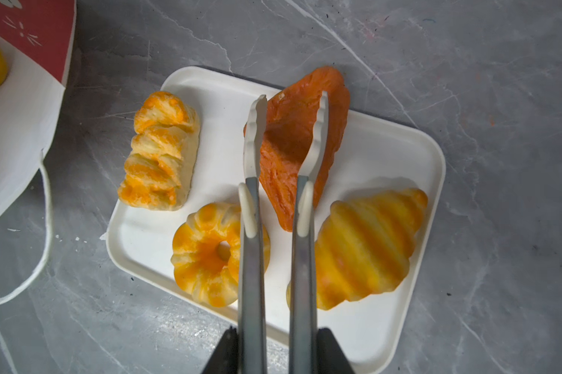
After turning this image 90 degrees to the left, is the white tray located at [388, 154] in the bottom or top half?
Top
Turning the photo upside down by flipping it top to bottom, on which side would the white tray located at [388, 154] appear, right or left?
Right
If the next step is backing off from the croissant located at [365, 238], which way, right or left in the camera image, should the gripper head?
Left
